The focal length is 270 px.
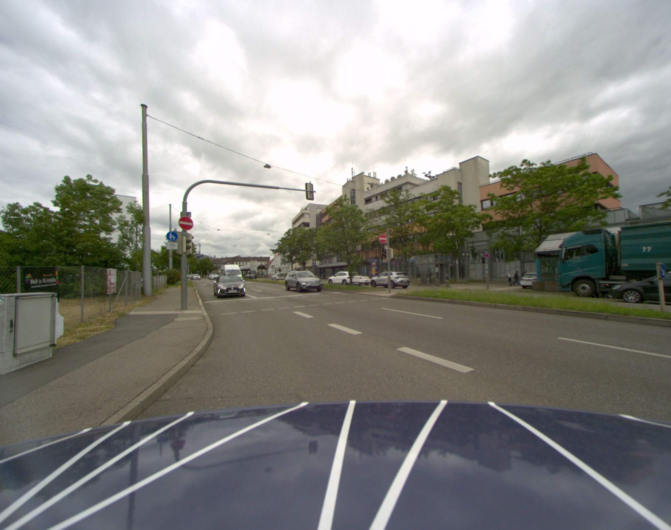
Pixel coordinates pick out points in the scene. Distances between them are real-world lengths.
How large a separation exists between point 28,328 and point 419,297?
1245cm

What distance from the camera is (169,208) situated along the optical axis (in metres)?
40.1

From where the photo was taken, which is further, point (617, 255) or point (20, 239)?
point (20, 239)

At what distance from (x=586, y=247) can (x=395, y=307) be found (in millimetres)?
12602

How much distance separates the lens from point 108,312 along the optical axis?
1121 centimetres

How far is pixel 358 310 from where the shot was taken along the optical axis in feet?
35.4

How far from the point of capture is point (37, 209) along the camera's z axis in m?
14.3

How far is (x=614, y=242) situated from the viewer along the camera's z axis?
43.9ft

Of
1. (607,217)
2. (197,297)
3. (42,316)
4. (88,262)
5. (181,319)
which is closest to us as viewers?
(42,316)

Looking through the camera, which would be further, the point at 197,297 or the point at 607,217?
the point at 607,217

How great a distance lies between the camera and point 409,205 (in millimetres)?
35390

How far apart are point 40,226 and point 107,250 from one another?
2.49m

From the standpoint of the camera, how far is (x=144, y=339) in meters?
6.73

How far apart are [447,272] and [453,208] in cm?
931

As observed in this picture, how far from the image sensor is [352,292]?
18.4 m

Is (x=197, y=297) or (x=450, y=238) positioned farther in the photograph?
(x=450, y=238)

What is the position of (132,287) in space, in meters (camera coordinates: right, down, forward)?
(-9.52, 1.06, 13.54)

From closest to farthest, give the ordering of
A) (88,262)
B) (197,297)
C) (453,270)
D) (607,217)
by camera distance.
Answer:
(88,262), (197,297), (607,217), (453,270)

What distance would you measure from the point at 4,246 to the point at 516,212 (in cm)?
4102

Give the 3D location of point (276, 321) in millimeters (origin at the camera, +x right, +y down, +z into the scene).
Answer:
(-1915, 1908, 9313)

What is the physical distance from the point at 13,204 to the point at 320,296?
16.1 m

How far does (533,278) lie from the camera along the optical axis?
21.4 m

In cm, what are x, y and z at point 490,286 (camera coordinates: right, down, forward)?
(1590, 219, 2627)
